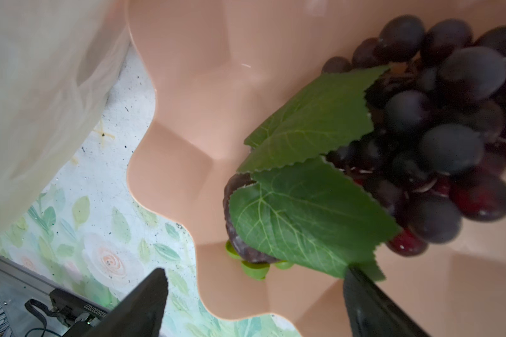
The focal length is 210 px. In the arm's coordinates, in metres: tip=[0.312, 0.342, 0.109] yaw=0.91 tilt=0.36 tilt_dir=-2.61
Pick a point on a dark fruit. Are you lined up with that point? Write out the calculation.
Dark fruit: pixel (237, 243)
Spot straight below the gripper: (265, 248)
Gap right in the picture ≈ -0.018 m
Gap up in the picture ≈ -0.005 m, after correcting for the viewing angle (in raw pixels, the point is above the landing spot)
Picture right, in the arm's axes = (cos(yaw), sin(yaw)) = (cos(0.91), sin(0.91)) = (0.614, 0.790)
Picture up, in the arm's axes = (-sin(yaw), cos(yaw)) = (-0.790, 0.614)
Move = gap right * picture right + gap up * picture up = -0.018 * (0.614, 0.790) + (-0.005) * (-0.790, 0.614) = (-0.007, -0.017) m
Target = tip + move = (0.312, 0.342) + (-0.007, -0.017) = (0.305, 0.325) m
Length of the move = sqrt((-0.007)^2 + (-0.017)^2) = 0.018 m
Lined up (within 0.02 m)? 0.018 < 0.02, so yes
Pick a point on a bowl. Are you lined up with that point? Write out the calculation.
Bowl: pixel (194, 72)
Spot straight below the gripper: (265, 248)
Gap right in the picture ≈ -0.052 m
Gap up in the picture ≈ 0.082 m
Picture right, in the arm's axes = (cos(yaw), sin(yaw)) = (cos(0.91), sin(0.91)) = (0.614, 0.790)
Picture up, in the arm's axes = (-sin(yaw), cos(yaw)) = (-0.790, 0.614)
Move = gap right * picture right + gap up * picture up = -0.052 * (0.614, 0.790) + 0.082 * (-0.790, 0.614) = (-0.097, 0.009) m
Target = tip + move = (0.312, 0.342) + (-0.097, 0.009) = (0.215, 0.351) m
Length of the move = sqrt((-0.097)^2 + 0.009^2) = 0.097 m
Lined up (within 0.02 m)? 0.097 >= 0.02, so no
